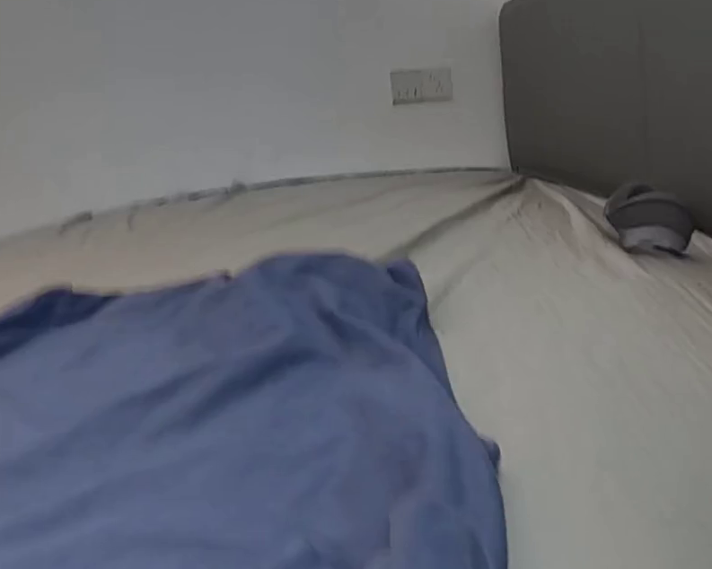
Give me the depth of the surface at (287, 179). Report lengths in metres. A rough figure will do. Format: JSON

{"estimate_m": 1.51}

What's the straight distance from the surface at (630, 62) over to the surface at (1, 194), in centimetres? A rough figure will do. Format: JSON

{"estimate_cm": 173}

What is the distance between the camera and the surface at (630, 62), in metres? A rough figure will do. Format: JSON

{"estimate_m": 0.82}

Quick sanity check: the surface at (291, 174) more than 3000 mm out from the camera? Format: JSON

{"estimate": false}

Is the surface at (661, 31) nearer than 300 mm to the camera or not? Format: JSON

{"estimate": false}

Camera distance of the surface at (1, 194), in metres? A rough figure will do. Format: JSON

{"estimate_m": 1.40}

